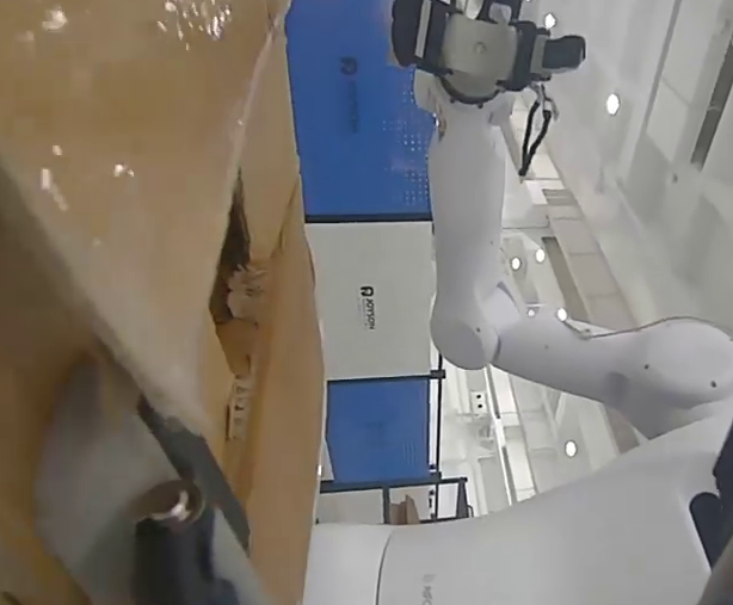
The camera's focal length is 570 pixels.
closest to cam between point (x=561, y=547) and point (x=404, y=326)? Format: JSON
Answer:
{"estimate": "point (x=561, y=547)"}
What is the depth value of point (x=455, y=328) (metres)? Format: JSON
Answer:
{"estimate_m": 0.707}
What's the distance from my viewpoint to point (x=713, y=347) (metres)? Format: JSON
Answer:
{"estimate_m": 0.539}
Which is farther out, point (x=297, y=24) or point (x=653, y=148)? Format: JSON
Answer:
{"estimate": "point (x=653, y=148)"}
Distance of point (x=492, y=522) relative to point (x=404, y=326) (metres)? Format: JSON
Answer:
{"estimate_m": 3.546}
